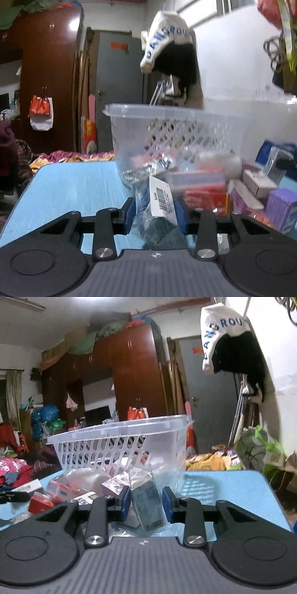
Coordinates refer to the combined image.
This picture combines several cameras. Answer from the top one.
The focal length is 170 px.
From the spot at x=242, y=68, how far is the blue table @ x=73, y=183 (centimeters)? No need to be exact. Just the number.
110
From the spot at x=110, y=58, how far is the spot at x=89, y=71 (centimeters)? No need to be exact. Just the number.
39
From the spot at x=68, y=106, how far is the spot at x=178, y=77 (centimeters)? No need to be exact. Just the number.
153
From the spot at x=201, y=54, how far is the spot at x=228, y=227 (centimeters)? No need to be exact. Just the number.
149
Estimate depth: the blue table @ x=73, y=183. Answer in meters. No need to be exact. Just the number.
0.28
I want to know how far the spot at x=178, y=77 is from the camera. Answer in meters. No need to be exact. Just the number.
1.30
